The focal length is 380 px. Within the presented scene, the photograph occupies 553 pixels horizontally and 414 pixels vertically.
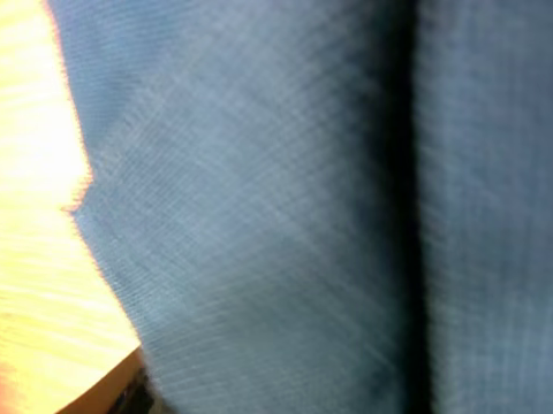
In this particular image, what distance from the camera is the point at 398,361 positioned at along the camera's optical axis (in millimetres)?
58

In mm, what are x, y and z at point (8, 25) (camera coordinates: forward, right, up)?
(174, -128, 87)

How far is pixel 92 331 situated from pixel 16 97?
117 millimetres

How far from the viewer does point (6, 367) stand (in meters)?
0.18

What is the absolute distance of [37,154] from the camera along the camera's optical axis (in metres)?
0.17

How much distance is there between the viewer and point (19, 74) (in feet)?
0.57

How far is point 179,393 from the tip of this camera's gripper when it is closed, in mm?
38

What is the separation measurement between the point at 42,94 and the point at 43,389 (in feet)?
0.45

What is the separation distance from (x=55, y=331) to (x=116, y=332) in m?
0.04

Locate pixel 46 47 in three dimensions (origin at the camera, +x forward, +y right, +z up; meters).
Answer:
(0.164, -0.103, 0.072)

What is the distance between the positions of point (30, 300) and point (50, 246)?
31 mm

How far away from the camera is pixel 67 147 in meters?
0.16

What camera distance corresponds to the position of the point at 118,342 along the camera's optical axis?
0.15m

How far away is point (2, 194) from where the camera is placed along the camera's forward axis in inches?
7.16

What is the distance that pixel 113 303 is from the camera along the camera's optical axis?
0.15 meters

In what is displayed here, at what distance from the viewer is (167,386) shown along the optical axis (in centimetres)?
6.0

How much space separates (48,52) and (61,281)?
10.3cm

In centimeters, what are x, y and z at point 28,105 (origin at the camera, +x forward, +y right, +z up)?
(17.2, -11.7, 4.8)
